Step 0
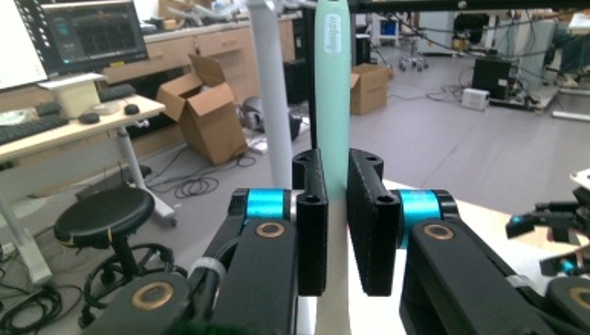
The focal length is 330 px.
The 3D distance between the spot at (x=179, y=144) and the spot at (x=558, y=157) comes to two hundred seventy-seven centimetres.
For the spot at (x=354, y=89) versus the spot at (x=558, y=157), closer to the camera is the spot at (x=558, y=157).
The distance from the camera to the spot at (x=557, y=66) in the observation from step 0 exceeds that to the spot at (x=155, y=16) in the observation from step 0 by fifty-three centimetres.
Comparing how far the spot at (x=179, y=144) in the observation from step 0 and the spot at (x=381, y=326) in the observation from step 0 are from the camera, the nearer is the spot at (x=381, y=326) in the observation from step 0.
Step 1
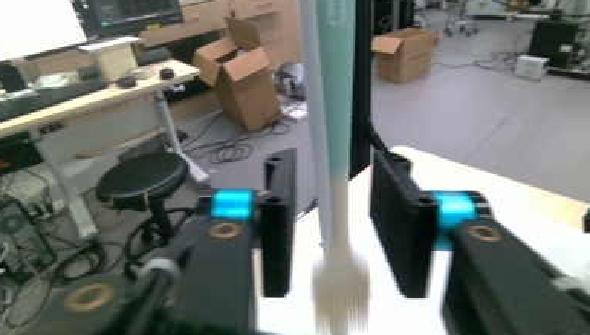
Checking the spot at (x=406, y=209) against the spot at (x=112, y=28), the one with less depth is the spot at (x=406, y=209).
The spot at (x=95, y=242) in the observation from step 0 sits one hundred five centimetres from the camera.
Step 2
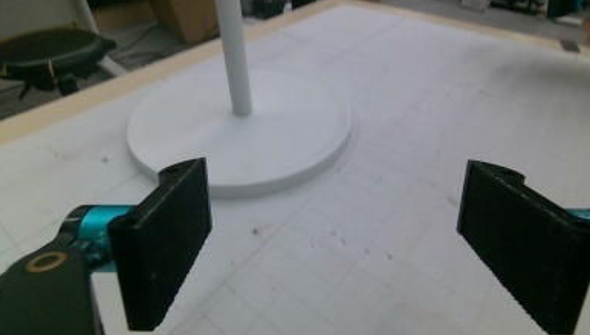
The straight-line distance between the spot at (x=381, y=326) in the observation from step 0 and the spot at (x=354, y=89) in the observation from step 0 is two hundred sixty-nine centimetres.
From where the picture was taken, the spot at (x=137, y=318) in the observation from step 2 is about seven centimetres away.
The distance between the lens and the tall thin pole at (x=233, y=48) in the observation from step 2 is twenty-seven centimetres.
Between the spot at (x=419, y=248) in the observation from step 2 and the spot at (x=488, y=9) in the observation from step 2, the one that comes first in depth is the spot at (x=419, y=248) in the observation from step 2.
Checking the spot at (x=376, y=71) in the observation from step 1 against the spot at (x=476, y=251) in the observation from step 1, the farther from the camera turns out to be the spot at (x=376, y=71) in the observation from step 1.
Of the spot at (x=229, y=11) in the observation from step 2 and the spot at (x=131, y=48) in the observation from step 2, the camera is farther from the spot at (x=131, y=48) in the observation from step 2.
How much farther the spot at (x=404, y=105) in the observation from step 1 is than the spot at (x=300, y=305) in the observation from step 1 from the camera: two hundred eleven centimetres.
